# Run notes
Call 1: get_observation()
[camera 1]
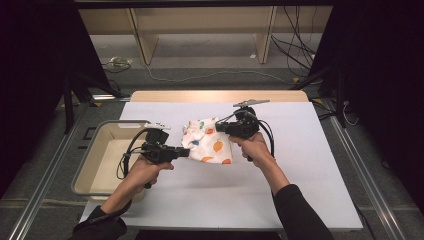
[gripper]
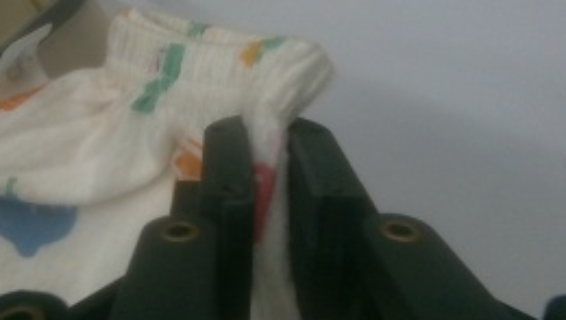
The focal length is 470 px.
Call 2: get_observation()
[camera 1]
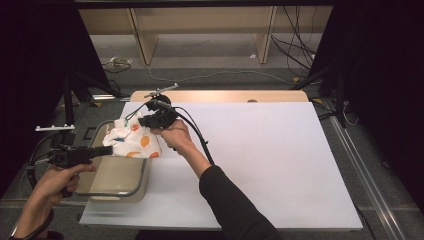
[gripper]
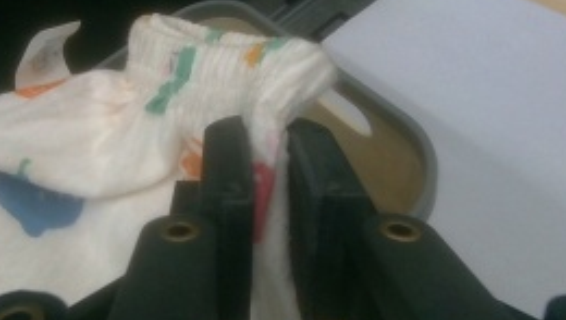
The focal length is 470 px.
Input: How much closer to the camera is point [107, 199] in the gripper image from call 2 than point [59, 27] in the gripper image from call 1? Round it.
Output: 14 centimeters
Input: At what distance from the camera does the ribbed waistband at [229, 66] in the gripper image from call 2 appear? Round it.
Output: 12 centimeters
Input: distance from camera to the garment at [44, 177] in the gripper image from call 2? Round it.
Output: 13 centimeters
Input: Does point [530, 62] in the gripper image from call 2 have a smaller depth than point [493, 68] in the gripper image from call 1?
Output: no
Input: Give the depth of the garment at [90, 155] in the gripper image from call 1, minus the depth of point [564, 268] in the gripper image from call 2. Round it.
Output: -13 centimeters
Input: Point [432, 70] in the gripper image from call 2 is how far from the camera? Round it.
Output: 34 centimeters
